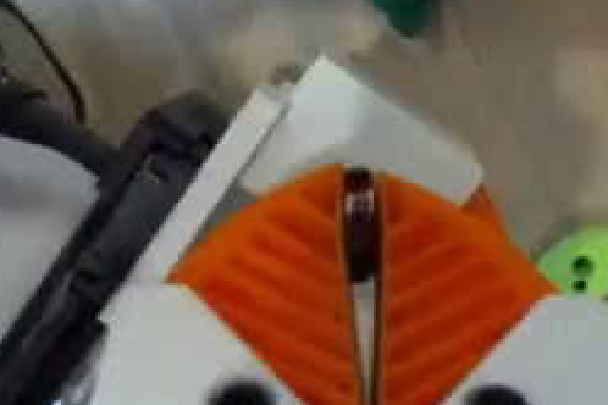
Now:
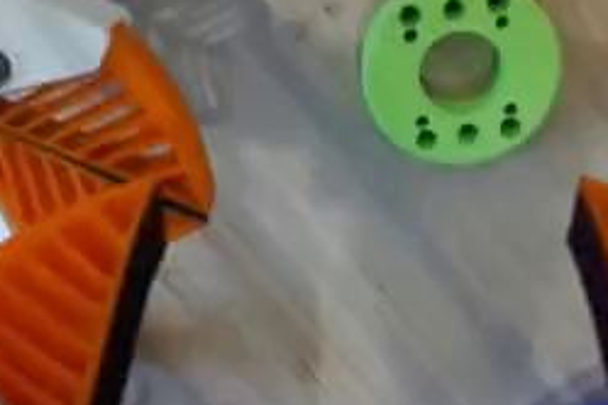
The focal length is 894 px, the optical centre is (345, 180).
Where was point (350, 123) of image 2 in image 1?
hidden
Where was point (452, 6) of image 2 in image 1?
out of view
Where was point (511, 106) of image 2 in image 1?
out of view
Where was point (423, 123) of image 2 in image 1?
hidden
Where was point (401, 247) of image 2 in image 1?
out of view
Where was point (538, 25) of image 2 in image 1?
out of view
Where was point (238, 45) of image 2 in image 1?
hidden
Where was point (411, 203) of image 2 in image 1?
out of view
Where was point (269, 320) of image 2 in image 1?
out of view
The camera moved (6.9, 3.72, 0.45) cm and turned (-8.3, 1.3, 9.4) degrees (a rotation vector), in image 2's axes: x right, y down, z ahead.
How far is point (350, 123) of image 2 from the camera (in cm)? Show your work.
In image 1: hidden, so can't triangulate
Depth ≈ 43.3 cm
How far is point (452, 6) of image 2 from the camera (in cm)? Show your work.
In image 1: out of view, so can't triangulate
Depth ≈ 40.0 cm
